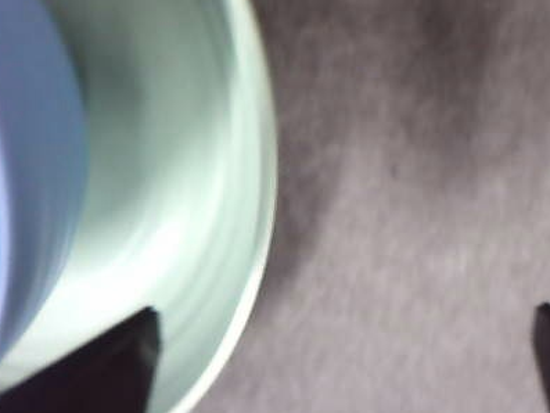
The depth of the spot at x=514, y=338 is 15.4 cm.
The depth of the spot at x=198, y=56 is 15.9 cm.
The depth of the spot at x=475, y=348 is 15.8 cm.
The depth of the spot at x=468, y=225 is 14.9 cm.
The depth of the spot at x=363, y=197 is 15.6 cm.
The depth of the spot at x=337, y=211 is 16.0 cm.
